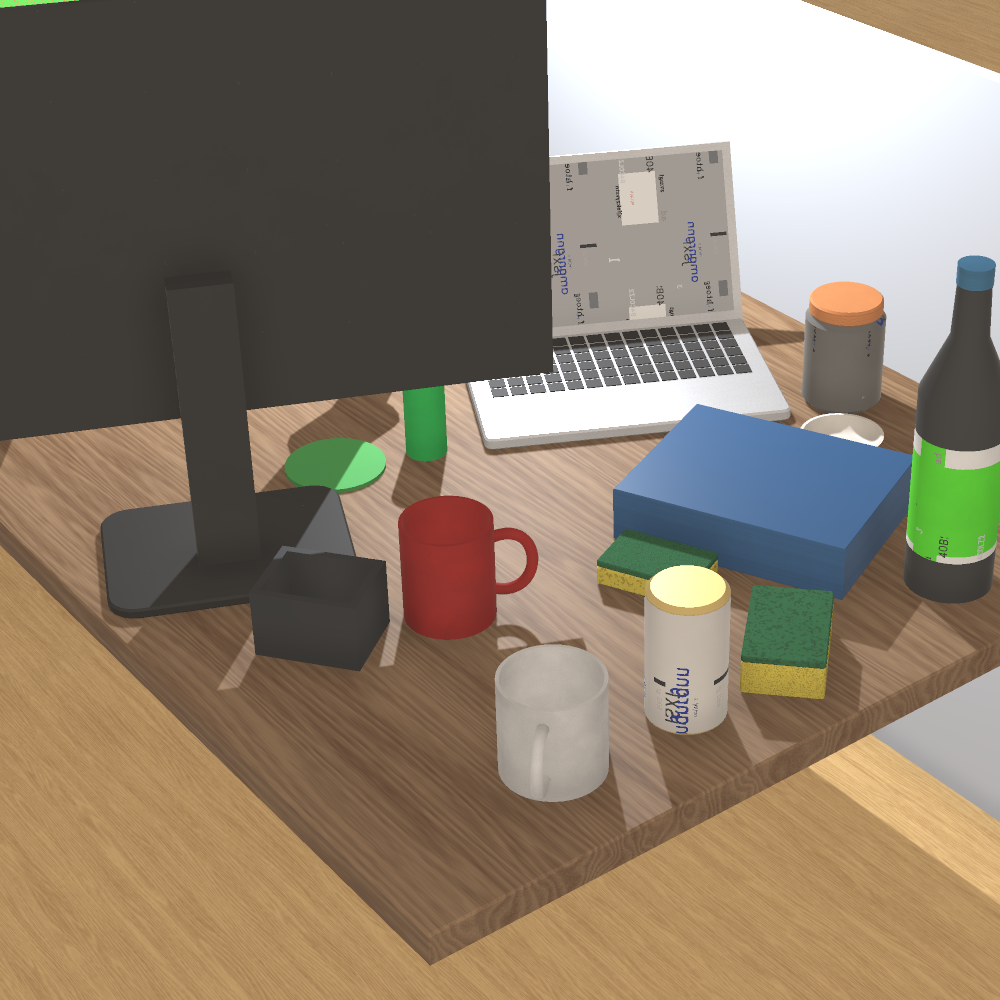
In camera coordinates, the surface at (690, 437) has a depth of 6.7 feet.
The laptop seen at (637, 304) sits 7.6 feet from the camera.
The distance between the lens and the bottle seen at (957, 453) is 5.9 feet.
Relative to the camera, the sponge seen at (646, 560) sits at a depth of 6.3 feet.
Along the camera's viewing axis, the monitor seen at (261, 240) is 6.0 feet out.
Of the surface at (687, 202) and the surface at (486, 530), the one sitting further away is the surface at (687, 202).
The depth of the surface at (208, 307) is 6.0 feet.
